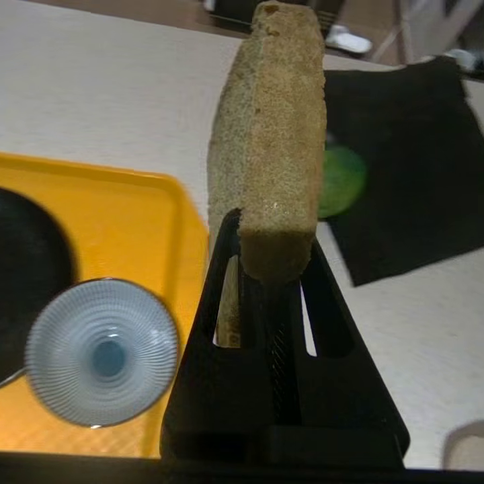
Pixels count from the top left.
[request] The small striped bowl width (centimeters)?
[reply] Probably around 11.6cm.
[request] Which one is farther, camera-wise: the small striped bowl or the yellow plastic tray?
[reply] The yellow plastic tray, it's more distant.
[request] What is the Euclidean distance between the yellow plastic tray located at <126, 214> and the small striped bowl located at <101, 347> (centimeters)?
[reply] I'd say 14.0cm.
